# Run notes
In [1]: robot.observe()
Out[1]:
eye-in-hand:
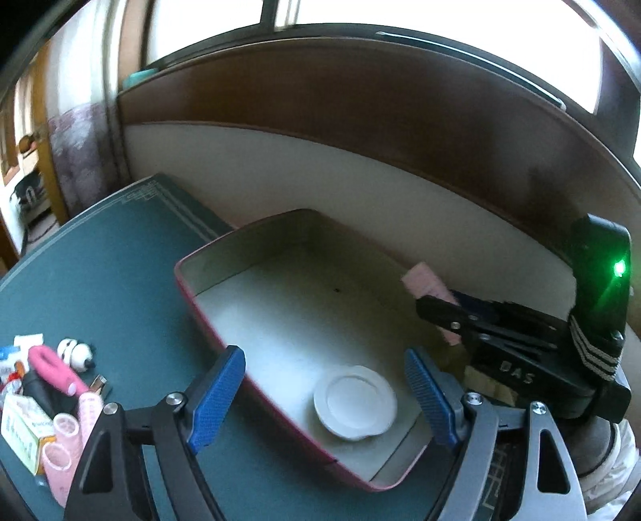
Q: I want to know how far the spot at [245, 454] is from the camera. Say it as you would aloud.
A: Fifteen centimetres.
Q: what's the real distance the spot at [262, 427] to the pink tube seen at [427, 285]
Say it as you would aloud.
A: Seventeen centimetres.
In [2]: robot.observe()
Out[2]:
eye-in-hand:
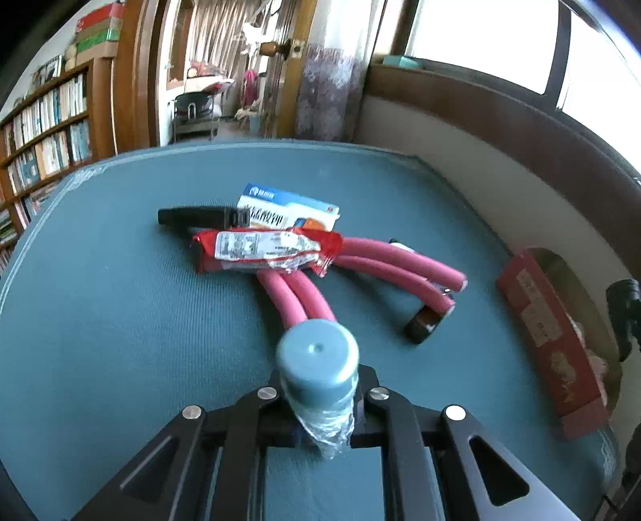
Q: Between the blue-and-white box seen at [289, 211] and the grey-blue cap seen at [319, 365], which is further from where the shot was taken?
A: The blue-and-white box.
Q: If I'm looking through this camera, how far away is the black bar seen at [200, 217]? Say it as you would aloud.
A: Eighteen centimetres.
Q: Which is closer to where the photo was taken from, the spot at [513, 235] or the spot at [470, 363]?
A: The spot at [470, 363].
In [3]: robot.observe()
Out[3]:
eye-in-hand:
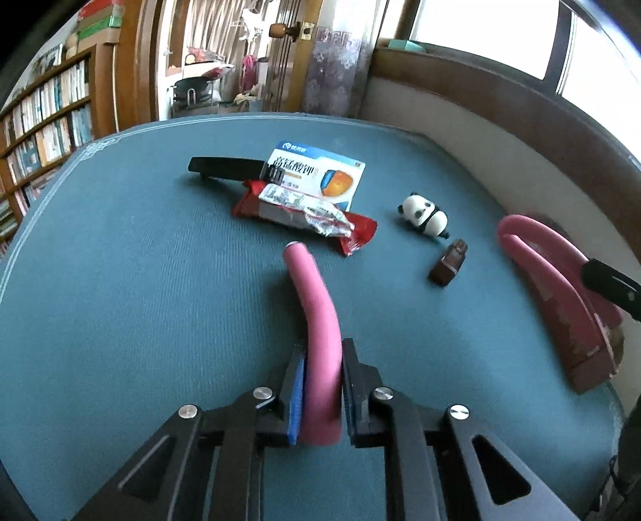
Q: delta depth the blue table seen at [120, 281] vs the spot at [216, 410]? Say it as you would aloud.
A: Six centimetres.
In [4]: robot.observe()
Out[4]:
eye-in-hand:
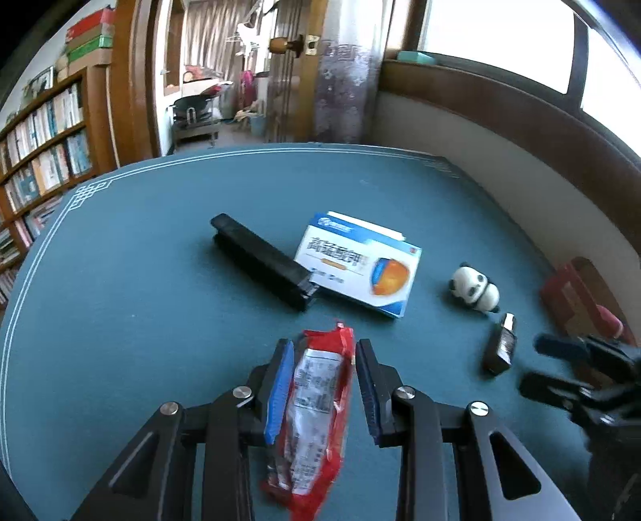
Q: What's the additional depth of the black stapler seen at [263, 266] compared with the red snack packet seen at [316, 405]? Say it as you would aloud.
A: Six centimetres.
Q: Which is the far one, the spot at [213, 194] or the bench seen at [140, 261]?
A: The spot at [213, 194].
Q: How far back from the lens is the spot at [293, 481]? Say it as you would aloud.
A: Eight centimetres.
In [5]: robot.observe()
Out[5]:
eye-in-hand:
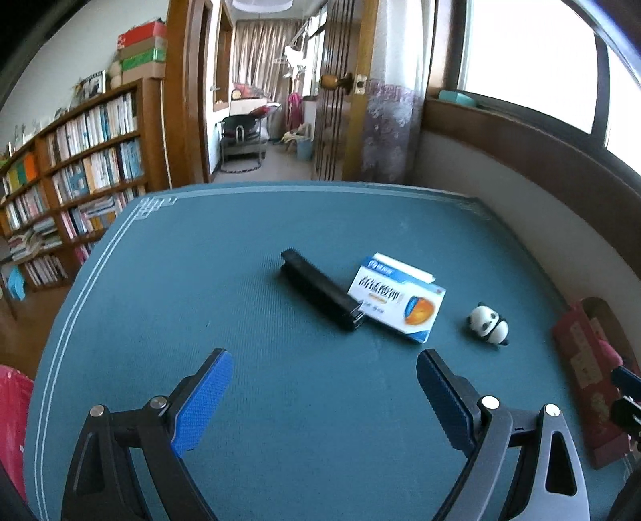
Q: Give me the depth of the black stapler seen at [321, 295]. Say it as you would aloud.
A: Twenty-two centimetres.
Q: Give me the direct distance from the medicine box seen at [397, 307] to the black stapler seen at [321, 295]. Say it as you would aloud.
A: Seven centimetres.
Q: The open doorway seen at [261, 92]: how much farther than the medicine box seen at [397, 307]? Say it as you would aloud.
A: Two hundred eighty-five centimetres.
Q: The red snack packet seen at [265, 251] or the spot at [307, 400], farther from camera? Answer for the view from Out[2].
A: The red snack packet seen at [265, 251].
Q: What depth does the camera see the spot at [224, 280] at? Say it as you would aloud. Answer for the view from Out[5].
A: Twenty-four centimetres.
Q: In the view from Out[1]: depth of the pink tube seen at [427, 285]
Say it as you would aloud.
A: Eighteen centimetres.
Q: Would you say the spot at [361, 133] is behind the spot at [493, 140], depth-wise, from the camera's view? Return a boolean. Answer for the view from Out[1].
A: True
